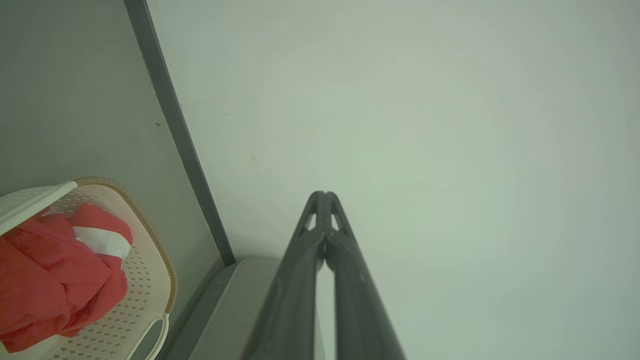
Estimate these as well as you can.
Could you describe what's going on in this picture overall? A two-fingered gripper points into the scene from the bottom, with its fingertips close together in front of a large, pale, mostly bare surface. At the lower left, a cream-coloured basket holds crumpled red and white cloth, and a dark strip runs diagonally across the upper left.
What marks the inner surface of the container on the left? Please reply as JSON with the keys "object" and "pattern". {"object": "basket", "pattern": "rows of small holes"}
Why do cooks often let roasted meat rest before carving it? Resting helps the meat hold on to its juices, so less runs out when it is cut.
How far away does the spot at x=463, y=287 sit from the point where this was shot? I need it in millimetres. 759 millimetres
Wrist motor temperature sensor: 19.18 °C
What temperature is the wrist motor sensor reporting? 19.18 °C
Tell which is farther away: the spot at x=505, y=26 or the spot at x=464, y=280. the spot at x=464, y=280
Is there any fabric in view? Yes, there is some crumpled fabric in view.
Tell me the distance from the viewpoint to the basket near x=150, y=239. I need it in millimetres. 409 millimetres
